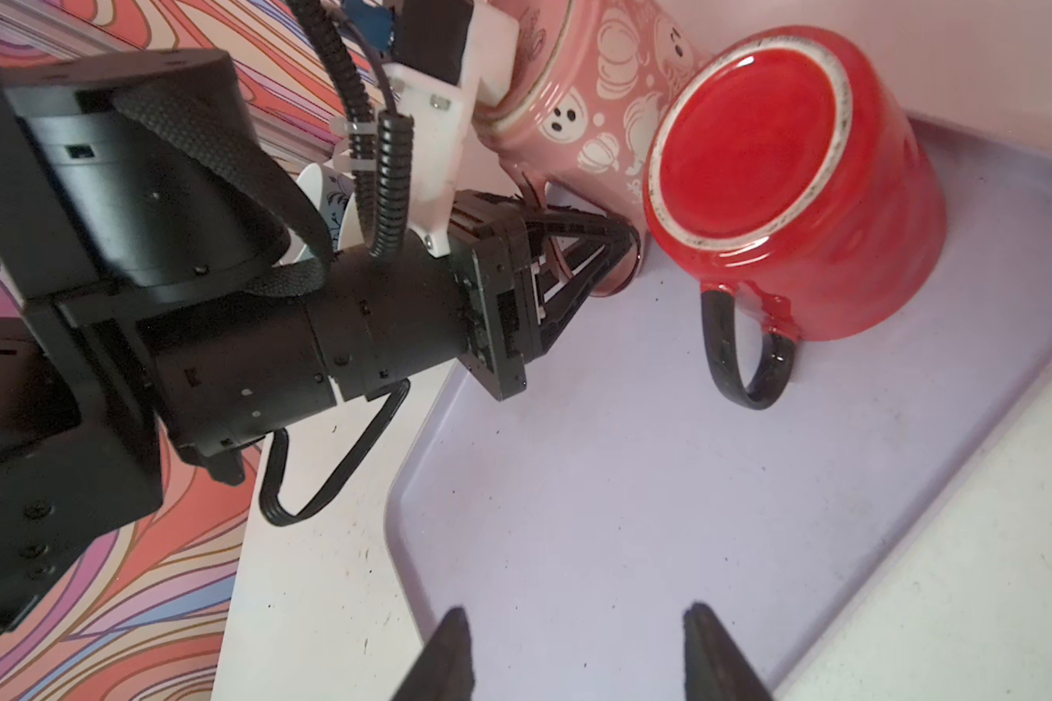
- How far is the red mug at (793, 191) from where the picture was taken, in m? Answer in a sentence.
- In camera coordinates, the red mug at (793, 191) has a depth of 0.157 metres.
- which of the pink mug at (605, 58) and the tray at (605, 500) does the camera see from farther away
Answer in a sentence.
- Checking the pink mug at (605, 58) against the tray at (605, 500), the farther from the camera turns out to be the tray.
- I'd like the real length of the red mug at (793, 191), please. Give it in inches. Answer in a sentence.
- Tip to tip, the red mug at (793, 191) measures about 4.4 inches.
